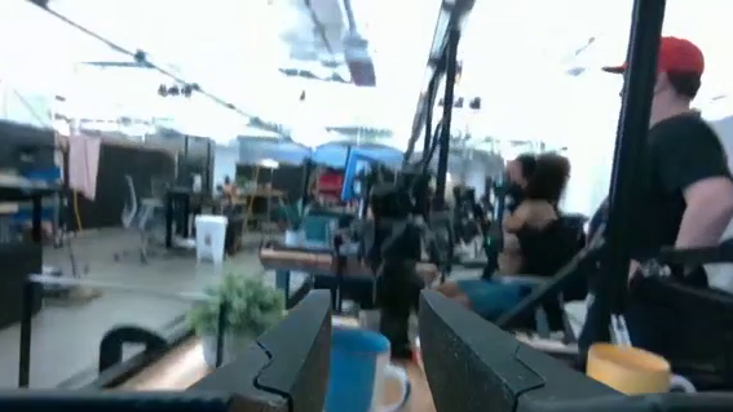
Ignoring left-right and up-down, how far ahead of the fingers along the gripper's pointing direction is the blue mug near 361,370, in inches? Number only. 11.8
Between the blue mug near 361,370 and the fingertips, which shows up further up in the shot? the fingertips
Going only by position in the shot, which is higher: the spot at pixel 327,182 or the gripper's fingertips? the spot at pixel 327,182
